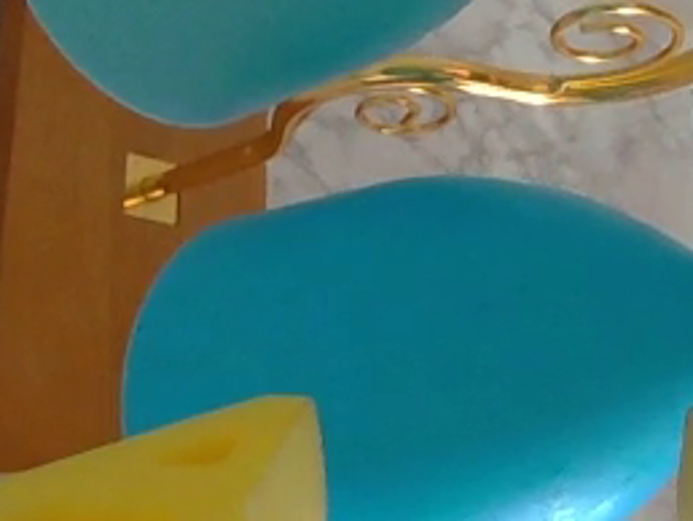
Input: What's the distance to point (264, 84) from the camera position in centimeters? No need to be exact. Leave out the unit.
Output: 20
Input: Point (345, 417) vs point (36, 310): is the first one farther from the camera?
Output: no
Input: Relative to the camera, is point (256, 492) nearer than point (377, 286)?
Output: yes
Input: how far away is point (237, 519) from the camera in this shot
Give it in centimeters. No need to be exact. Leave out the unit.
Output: 7
